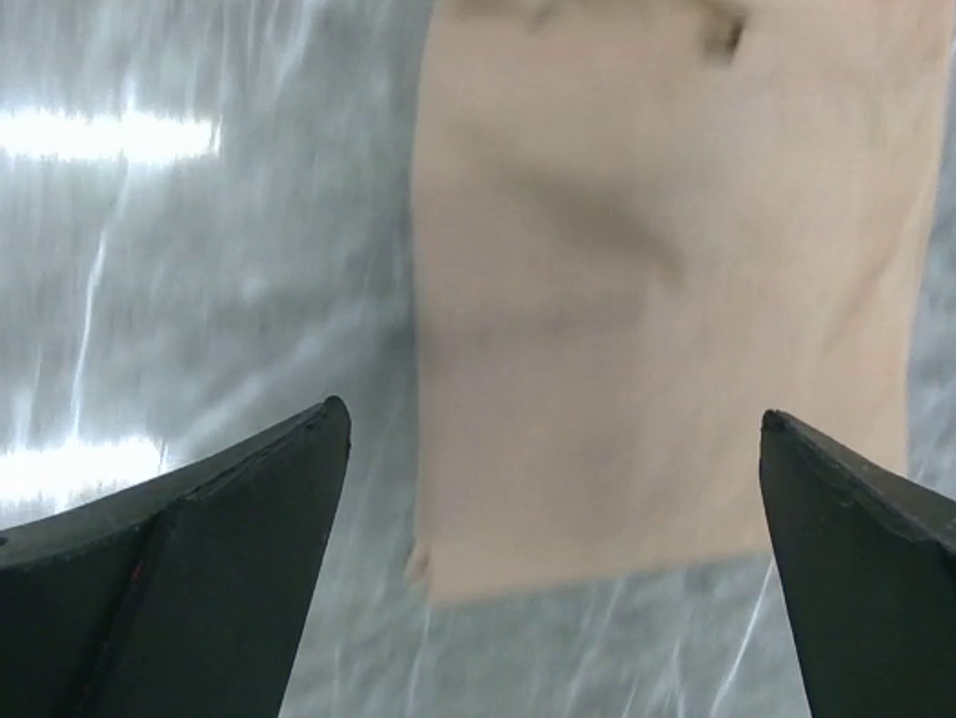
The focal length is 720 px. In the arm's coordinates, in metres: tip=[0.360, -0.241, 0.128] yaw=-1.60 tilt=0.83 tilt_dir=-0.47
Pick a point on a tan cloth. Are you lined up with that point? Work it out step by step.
Tan cloth: at (685, 92)
Where the gripper would land, going straight down: (429, 343)
Offset right in the picture ≈ 0.099 m
Offset up in the picture ≈ 0.093 m
Picture right, in the arm's axes = (cos(yaw), sin(yaw)) = (cos(-1.60), sin(-1.60)) = (-0.029, -1.000)
Picture up, in the arm's axes = (-sin(yaw), cos(yaw)) = (1.000, -0.029)
Move = offset right × picture right + offset up × picture up = 0.099 × (-0.029, -1.000) + 0.093 × (1.000, -0.029) = (0.090, -0.102) m
Goal = tip + move = (0.360, -0.241) + (0.090, -0.102) = (0.450, -0.343) m
Distance to move = √(0.090² + (-0.102)²) = 0.136 m
Lined up (within 0.02 m)? 0.136 ≥ 0.02, so no
